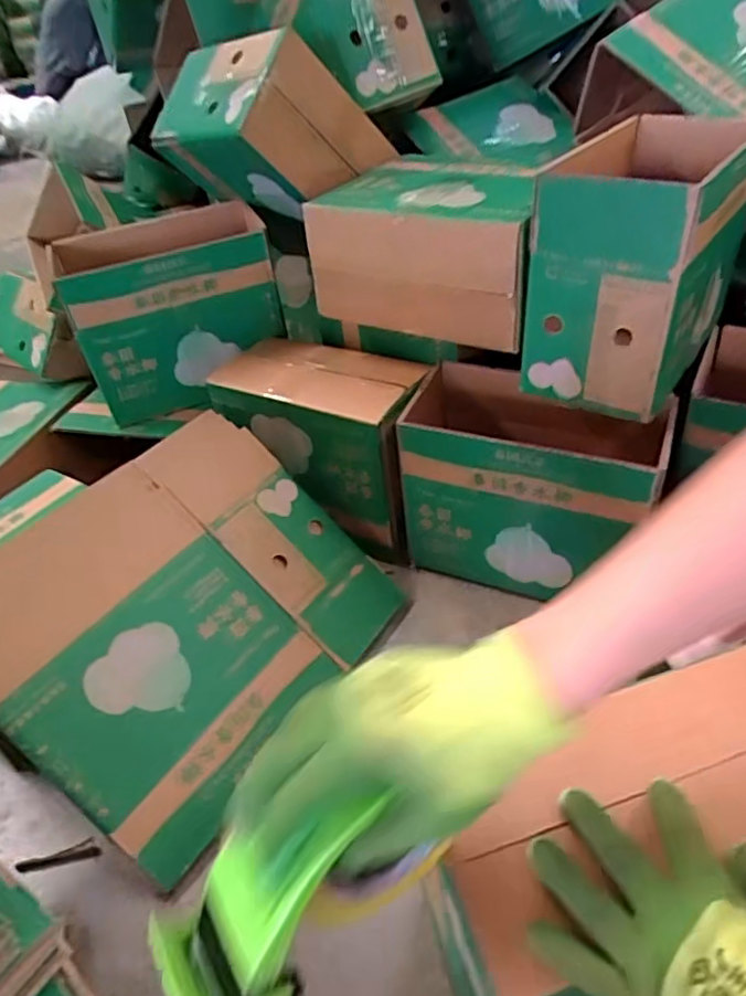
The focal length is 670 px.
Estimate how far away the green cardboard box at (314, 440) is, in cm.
87.6
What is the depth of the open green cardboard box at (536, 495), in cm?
77.2
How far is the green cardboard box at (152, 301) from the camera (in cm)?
92.0
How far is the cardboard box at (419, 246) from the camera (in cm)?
77.3
